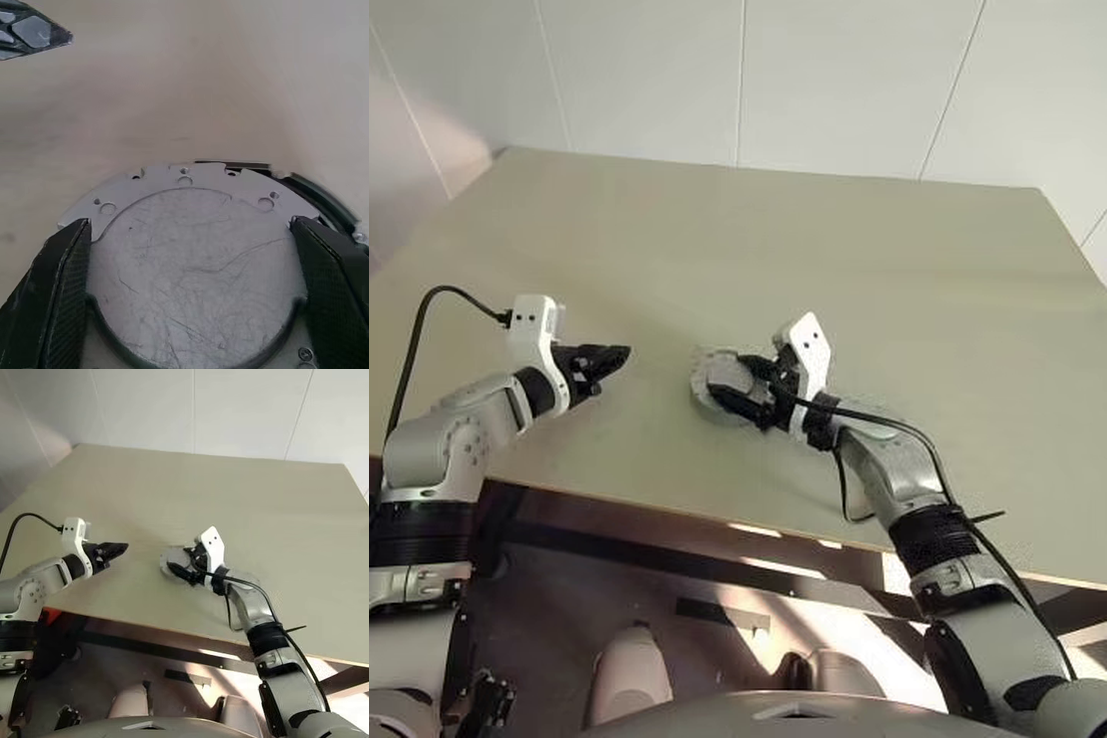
1. From the camera's point of view, is the spot at (113, 235) or the spot at (29, 32) farther away?
spot at (29, 32)
2. closest to cam between the lid at (195, 264) and the spot at (357, 235)?
lid at (195, 264)
3. How far does the camera sit from the motor housing at (329, 207) in centimeters?
15.6
4. Range to the spot at (367, 283) in centimeters?
7.7
5. depth check: the spot at (186, 314) beyond the spot at (214, 193)? True or false?
False
6. Are the camera and the spot at (340, 230) separated by more than 6 cm? True or false?
True
7. Tell me the distance between the spot at (186, 314) and the spot at (340, 230). I need it in centimeters.
7.9
